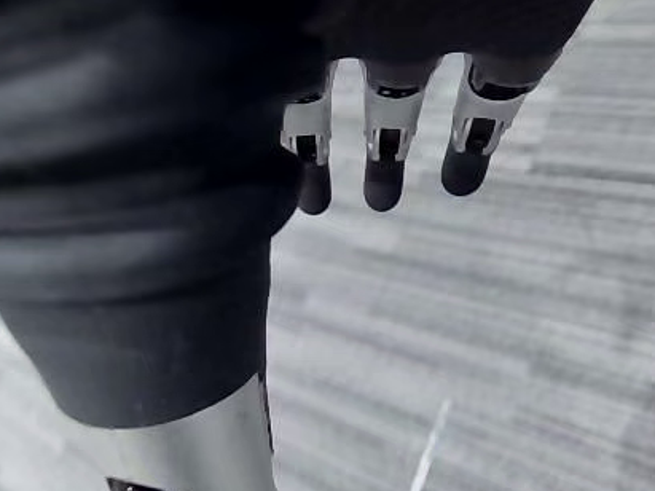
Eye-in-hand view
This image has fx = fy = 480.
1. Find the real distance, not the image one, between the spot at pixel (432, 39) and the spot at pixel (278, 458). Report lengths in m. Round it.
Straight line: 0.67 meters.
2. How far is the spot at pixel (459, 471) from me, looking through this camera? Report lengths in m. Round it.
About 0.54 meters.
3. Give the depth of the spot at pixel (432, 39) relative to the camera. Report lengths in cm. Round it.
About 7 centimeters from the camera.
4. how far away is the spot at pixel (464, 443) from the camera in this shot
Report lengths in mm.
The camera is 551 millimeters from the spot at pixel (464, 443).
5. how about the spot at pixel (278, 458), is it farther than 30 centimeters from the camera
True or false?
True
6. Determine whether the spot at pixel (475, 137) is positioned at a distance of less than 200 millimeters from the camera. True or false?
True
